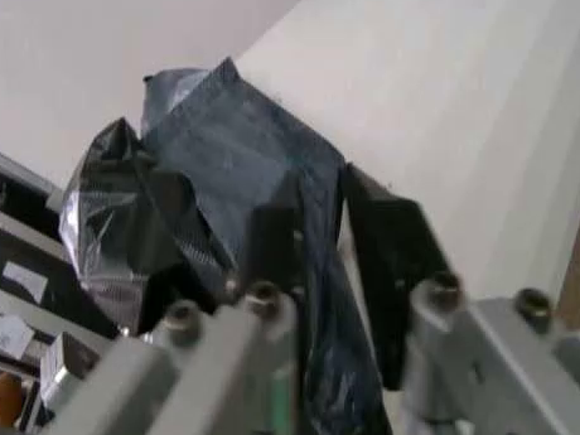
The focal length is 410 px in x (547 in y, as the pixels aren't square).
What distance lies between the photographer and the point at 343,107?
0.526ft

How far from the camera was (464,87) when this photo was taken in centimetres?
17.1

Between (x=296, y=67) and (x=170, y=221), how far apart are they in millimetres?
76

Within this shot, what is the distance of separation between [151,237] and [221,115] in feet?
0.15

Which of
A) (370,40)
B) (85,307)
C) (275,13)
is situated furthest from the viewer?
(85,307)

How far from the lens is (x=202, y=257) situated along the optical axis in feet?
0.41

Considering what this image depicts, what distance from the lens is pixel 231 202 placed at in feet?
0.44

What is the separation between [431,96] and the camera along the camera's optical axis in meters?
0.17

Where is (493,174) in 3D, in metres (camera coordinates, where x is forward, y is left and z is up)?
(0.165, -0.081, 0.013)

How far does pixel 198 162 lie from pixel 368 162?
6.1cm

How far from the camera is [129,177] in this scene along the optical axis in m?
0.13

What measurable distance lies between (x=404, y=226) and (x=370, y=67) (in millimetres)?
77

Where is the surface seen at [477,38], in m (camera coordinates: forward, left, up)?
(0.183, -0.084, 0.060)

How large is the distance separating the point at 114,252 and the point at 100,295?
0.01 metres

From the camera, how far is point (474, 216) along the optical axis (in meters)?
0.15

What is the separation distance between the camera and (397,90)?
0.542 feet

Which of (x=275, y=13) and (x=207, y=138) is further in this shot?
(x=275, y=13)

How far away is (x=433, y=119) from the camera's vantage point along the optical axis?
163mm

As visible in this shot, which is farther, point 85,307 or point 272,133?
point 85,307

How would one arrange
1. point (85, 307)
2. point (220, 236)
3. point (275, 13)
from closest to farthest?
1. point (220, 236)
2. point (275, 13)
3. point (85, 307)

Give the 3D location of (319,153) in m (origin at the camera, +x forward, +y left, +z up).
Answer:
(0.143, -0.010, 0.017)
